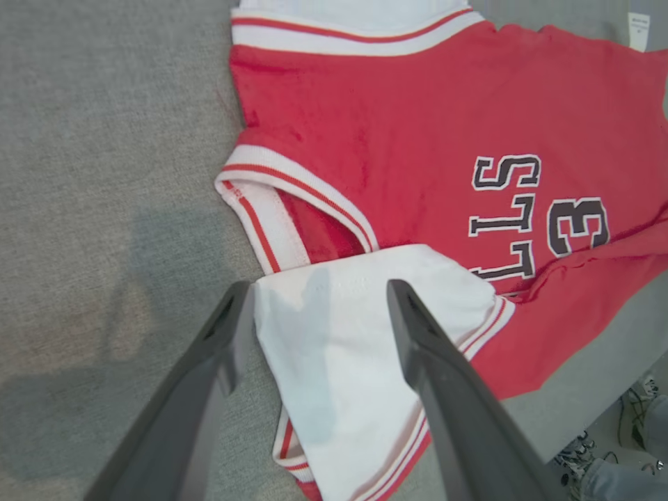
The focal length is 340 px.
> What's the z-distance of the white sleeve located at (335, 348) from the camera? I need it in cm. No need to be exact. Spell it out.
seventeen centimetres
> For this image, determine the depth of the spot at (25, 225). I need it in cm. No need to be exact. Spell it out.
thirteen centimetres
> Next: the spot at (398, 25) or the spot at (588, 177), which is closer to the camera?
the spot at (398, 25)
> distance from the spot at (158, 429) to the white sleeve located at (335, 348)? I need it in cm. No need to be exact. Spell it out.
eleven centimetres
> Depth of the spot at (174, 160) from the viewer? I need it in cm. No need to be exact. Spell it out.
sixteen centimetres
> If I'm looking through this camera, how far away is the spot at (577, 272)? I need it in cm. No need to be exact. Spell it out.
twenty-five centimetres
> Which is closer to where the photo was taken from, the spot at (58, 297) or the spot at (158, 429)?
the spot at (158, 429)
